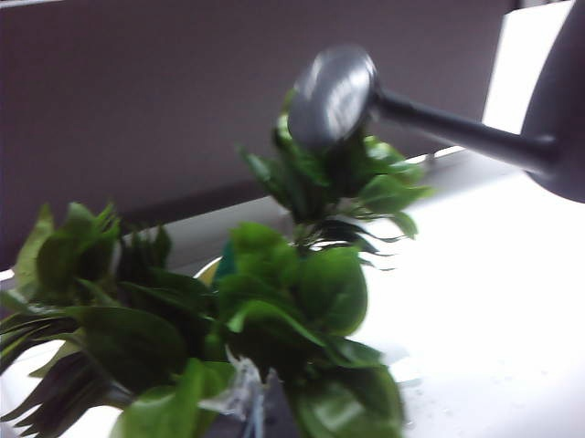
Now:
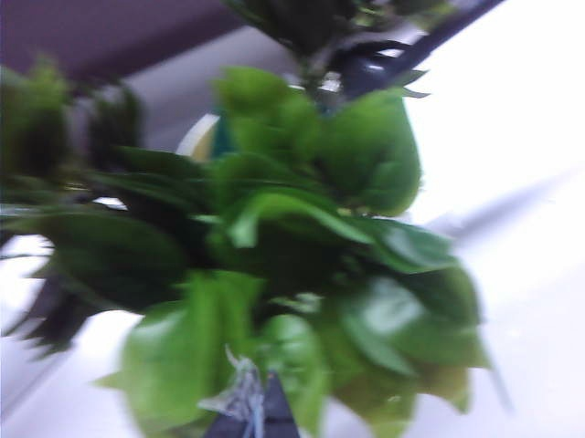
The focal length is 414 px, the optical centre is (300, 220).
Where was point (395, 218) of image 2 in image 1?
[346, 337]
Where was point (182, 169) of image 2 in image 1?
[194, 287]
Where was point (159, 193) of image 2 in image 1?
[176, 300]
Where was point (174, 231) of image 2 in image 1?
[180, 330]
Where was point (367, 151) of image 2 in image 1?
[329, 284]
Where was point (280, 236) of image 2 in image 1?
[259, 335]
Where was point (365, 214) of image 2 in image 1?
[325, 332]
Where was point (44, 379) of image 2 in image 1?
out of view
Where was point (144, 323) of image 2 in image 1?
[144, 398]
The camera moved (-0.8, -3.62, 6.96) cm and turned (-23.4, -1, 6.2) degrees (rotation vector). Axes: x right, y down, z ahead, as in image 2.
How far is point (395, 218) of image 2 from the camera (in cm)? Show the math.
In image 1: (346, 337)
Lens distortion: small
With the camera's turn undone = (346, 337) rotated by (23.4, 1, -6.2) degrees = (355, 159)
Shift in y = 159 - 218 = -59 px
Pixels from centre = 159 - 220 = -61 px
Depth = (focal length · move down - pixels from centre · move ahead) / shift = (414 · (-3.62) - (-61) · 6.96) / (-59) = (-1498.68 - (-424.56)) / (-59) = -1074.12 / (-59) = 18.2 cm
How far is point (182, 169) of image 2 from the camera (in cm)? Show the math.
In image 1: (194, 287)
Lens distortion: small
With the camera's turn undone = (194, 287) rotated by (23.4, 1, -6.2) degrees = (199, 127)
Shift in y = 127 - 169 = -42 px
Pixels from centre = 127 - 220 = -93 px
Depth = (focal length · move down - pixels from centre · move ahead) / shift = (414 · (-3.62) - (-93) · 6.96) / (-42) = (-1498.68 - (-647.28)) / (-42) = -851.4 / (-42) = 20.3 cm
